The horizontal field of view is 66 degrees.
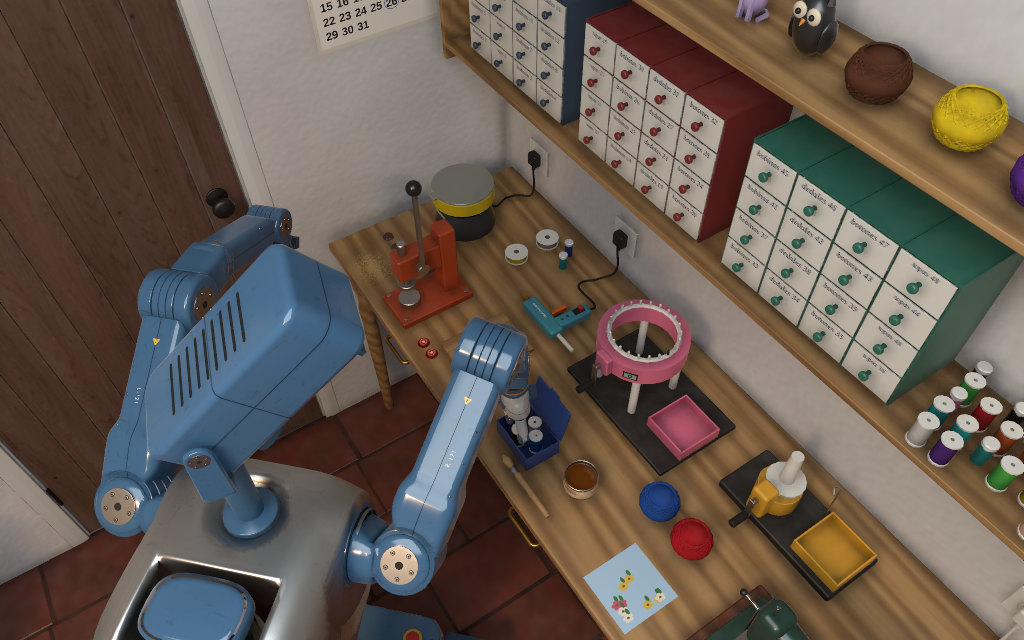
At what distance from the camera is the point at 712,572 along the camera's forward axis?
1.53m

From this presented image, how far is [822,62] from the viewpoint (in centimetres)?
109.9

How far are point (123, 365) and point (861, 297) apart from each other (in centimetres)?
180.7

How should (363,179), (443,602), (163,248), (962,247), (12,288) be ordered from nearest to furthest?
1. (962,247)
2. (12,288)
3. (163,248)
4. (363,179)
5. (443,602)

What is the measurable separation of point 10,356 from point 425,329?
3.240ft

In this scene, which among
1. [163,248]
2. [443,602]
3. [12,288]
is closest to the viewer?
[12,288]

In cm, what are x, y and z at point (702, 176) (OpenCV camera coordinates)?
(32.6, -24.5, 133.8)

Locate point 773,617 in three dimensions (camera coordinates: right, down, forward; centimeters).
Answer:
(41.3, 47.0, 123.5)

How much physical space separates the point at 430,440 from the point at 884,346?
2.226ft

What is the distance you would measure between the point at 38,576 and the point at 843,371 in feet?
7.67

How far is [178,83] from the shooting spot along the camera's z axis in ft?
5.47

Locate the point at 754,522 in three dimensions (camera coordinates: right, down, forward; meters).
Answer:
(0.491, 0.410, 1.585)

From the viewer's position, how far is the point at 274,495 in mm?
1156

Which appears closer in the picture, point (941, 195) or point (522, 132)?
point (941, 195)

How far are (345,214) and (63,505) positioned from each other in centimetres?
120.2

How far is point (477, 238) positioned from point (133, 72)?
0.91m

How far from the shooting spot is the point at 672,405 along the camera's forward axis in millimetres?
1735

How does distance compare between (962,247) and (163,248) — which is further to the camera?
(163,248)

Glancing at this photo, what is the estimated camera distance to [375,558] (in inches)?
45.01

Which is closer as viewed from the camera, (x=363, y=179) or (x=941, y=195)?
(x=941, y=195)

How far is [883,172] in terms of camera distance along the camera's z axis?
1.15 m

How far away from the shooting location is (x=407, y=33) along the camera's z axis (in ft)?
6.17

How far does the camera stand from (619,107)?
4.679ft
